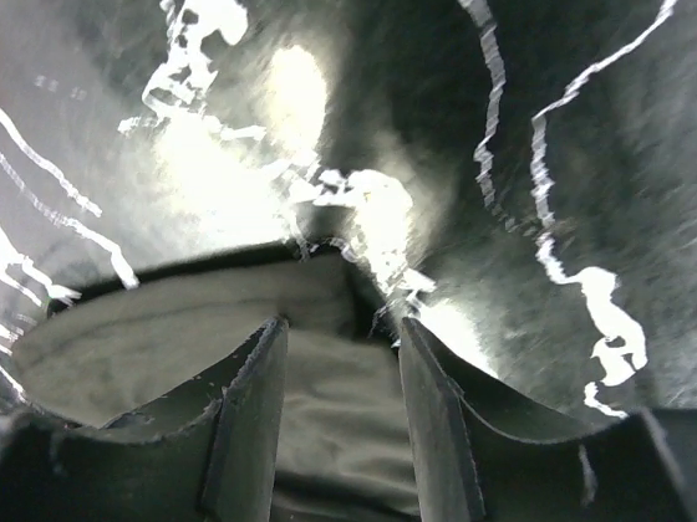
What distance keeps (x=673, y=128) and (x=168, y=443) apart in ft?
0.358

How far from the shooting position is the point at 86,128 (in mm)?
129

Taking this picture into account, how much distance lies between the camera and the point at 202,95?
11.6cm

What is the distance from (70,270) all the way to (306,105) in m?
0.116

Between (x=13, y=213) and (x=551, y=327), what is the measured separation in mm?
175

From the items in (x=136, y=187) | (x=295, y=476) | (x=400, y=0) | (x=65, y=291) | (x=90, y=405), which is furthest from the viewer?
(x=295, y=476)

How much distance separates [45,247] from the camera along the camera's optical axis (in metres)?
0.167

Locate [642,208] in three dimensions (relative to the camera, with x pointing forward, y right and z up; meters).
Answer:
(0.113, 0.068, 0.012)

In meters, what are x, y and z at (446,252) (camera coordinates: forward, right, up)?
(0.133, 0.027, 0.002)

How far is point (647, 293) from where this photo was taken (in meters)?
0.129

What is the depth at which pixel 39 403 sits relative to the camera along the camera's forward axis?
0.686ft

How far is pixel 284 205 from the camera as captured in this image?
0.133 meters

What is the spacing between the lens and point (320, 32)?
101 millimetres

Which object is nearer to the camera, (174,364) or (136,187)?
(136,187)

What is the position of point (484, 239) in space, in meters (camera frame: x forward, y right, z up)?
(0.128, 0.036, 0.006)

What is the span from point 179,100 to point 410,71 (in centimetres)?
5.6

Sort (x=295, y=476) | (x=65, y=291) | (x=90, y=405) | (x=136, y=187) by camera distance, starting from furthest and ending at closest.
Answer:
(x=295, y=476), (x=90, y=405), (x=65, y=291), (x=136, y=187)

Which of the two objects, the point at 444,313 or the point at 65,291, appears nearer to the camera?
the point at 444,313

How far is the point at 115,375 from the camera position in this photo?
7.77 inches

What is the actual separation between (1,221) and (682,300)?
0.210 meters

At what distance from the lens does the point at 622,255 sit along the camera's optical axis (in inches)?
4.83

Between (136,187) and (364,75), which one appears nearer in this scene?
(364,75)
